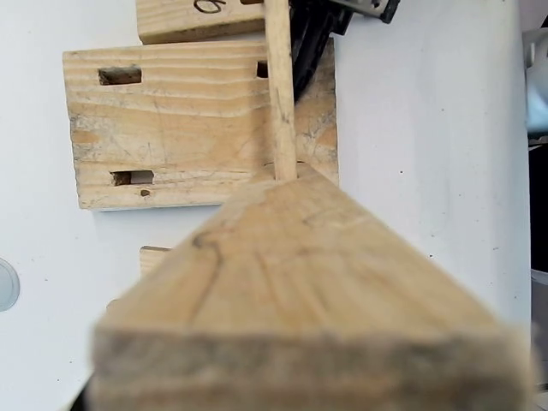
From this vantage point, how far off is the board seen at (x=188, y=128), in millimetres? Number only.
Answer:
220
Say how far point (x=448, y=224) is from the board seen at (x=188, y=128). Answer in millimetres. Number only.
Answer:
275
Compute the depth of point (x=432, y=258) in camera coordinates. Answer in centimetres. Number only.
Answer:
28.0
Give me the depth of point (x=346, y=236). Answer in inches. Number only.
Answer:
3.1
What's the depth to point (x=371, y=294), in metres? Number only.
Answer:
0.056
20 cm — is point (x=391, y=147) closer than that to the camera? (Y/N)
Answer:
N
